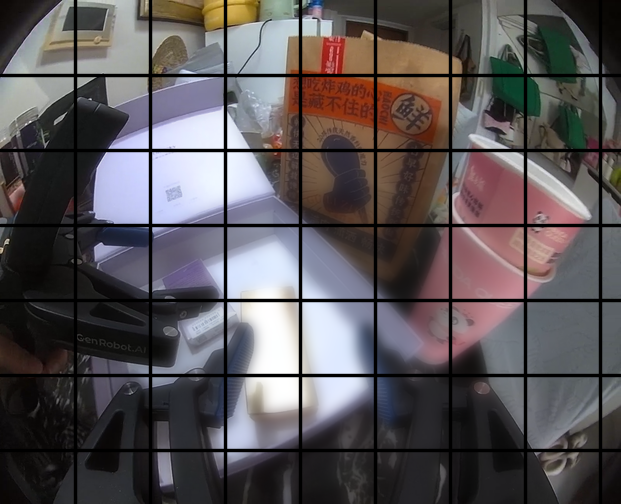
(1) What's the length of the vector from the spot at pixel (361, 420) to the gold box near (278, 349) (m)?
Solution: 0.088 m
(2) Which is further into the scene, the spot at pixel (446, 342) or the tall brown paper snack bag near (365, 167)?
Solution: The tall brown paper snack bag near (365, 167)
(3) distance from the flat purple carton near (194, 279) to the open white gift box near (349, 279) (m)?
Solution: 0.151 m
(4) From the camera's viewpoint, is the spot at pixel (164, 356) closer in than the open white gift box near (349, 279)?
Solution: Yes
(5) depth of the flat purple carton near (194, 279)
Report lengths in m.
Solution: 0.223 m
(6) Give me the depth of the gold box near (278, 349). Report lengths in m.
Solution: 0.153 m
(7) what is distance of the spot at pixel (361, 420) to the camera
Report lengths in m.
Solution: 0.151 m
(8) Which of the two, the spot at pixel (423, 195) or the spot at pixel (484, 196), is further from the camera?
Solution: The spot at pixel (423, 195)
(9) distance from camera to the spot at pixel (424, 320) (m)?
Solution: 0.162 m
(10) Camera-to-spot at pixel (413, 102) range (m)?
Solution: 0.134 m
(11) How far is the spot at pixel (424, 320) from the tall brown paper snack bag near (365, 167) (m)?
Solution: 0.138 m
